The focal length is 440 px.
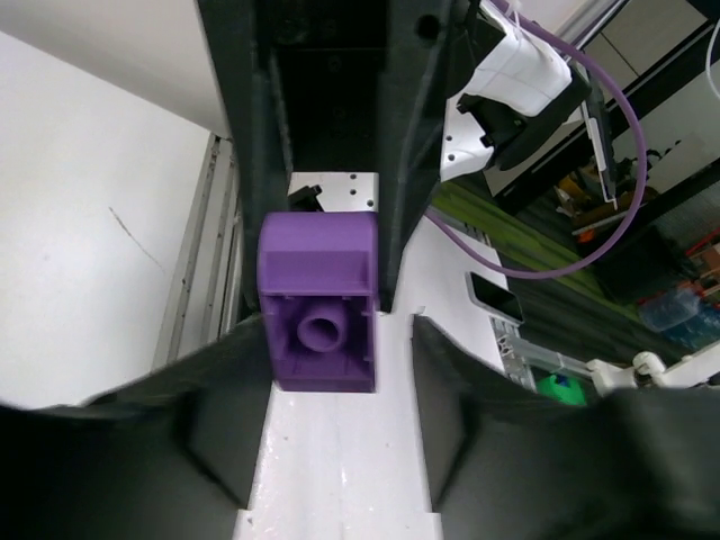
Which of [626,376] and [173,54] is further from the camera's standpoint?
[626,376]

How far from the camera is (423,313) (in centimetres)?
73.0

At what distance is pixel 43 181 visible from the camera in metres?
0.47

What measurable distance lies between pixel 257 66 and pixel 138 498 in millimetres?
114

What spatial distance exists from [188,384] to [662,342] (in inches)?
198.70

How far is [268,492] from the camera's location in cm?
42.7

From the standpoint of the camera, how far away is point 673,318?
156.74 inches

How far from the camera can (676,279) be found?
3.68 metres

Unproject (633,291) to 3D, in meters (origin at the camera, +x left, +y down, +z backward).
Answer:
(-2.396, 0.156, -3.832)

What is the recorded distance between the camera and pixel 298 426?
488 mm

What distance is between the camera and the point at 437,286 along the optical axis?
798 millimetres

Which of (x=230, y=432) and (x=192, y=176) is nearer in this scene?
(x=230, y=432)

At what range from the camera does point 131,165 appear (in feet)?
1.79

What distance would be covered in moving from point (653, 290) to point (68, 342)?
4.43 m

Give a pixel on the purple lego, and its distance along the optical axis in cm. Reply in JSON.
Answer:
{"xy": [321, 304], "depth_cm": 12.9}

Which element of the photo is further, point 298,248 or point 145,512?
point 298,248

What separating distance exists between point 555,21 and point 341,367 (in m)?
0.66

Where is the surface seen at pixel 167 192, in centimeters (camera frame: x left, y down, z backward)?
(24.4, -10.3, -55.7)
